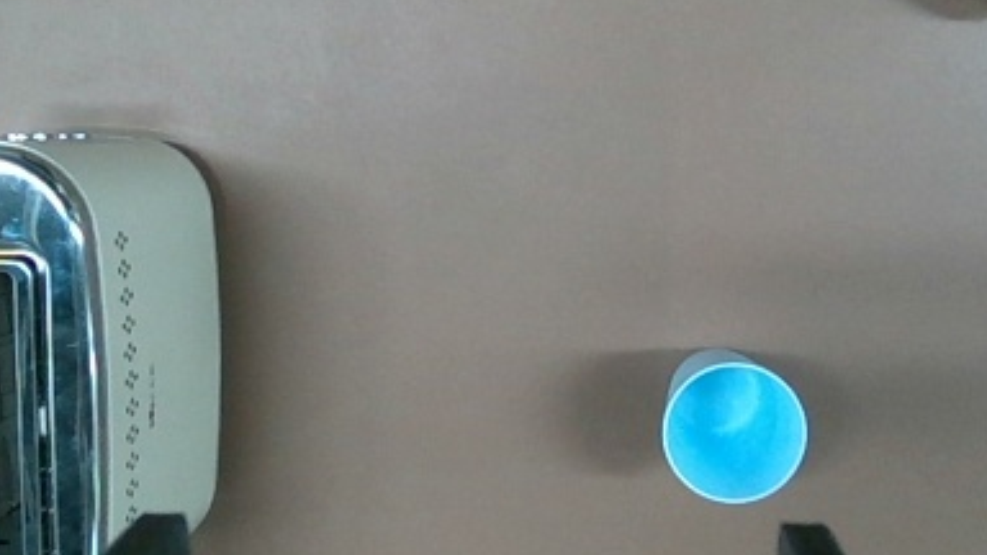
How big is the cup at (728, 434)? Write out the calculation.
Actual size ~ 8.5 cm
Opposite edges: (699, 494), (762, 367)
Size in pixels = sqrt((762 - 699)**2 + (494 - 367)**2) = 142 px
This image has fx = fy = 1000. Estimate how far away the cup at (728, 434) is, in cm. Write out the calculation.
Distance from the camera = focal length * actual size / size in pixels = 1000 * 8.5 / 142 = 59.9 cm
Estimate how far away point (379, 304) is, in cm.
61.6
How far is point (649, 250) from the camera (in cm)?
61.3
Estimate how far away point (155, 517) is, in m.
0.15
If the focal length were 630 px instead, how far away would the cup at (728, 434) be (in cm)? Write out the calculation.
Distance from the camera = focal length * actual size / size in pixels = 630 * 8.5 / 142 = 37.7 cm
